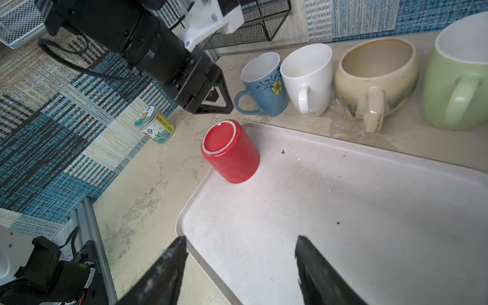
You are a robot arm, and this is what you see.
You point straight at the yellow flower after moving 2.6 inches to the right and 1.6 inches up.
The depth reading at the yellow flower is 13.1 inches.
